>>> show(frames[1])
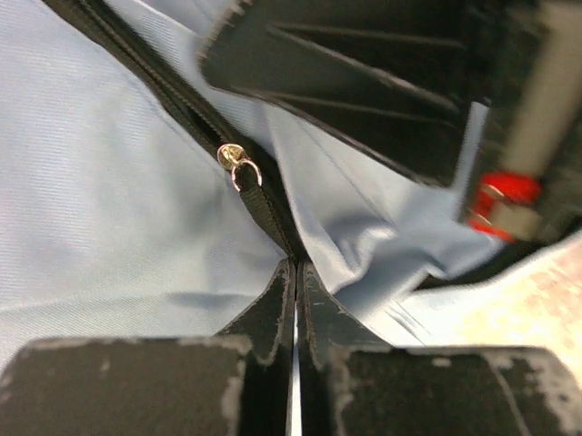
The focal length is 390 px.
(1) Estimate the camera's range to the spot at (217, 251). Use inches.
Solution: 6.5
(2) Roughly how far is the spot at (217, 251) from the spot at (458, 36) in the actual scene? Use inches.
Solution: 4.8
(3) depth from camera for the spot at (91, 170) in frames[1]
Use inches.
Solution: 5.6
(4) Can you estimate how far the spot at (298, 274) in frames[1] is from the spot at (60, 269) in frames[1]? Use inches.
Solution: 3.5
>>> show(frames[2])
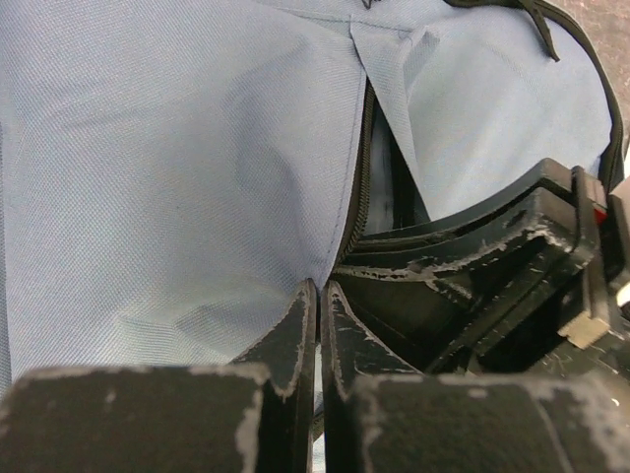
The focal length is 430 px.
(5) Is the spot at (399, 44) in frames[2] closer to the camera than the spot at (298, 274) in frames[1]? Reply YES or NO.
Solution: NO
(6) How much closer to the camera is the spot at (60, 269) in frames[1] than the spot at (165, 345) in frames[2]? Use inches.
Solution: 1.3
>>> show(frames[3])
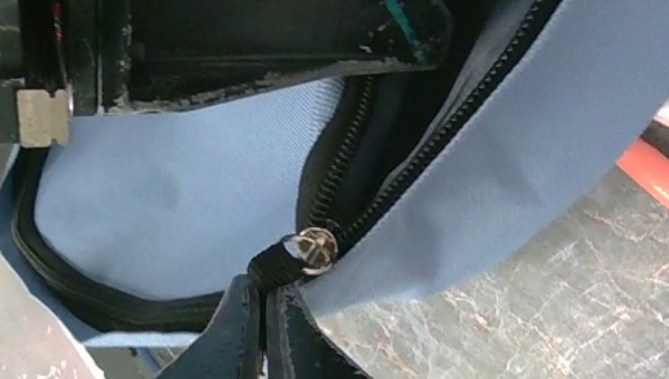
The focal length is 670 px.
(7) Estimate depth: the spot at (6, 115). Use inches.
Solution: 3.6
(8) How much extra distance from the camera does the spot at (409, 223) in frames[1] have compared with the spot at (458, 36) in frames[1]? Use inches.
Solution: 4.6
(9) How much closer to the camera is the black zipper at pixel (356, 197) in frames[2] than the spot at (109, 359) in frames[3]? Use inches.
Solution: 10.3
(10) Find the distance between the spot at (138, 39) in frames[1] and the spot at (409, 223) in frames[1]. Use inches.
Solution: 5.4
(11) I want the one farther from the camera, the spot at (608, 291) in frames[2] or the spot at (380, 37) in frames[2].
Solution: spot at (380, 37) in frames[2]
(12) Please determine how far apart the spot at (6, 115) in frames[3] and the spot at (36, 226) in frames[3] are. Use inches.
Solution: 5.7
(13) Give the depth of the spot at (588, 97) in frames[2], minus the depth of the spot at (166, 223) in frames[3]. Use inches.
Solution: 1.7
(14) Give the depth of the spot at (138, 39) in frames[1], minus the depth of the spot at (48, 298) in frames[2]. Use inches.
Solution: -1.3
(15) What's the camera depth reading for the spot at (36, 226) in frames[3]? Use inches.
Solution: 8.8
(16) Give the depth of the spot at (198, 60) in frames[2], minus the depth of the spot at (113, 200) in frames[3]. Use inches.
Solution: -2.0
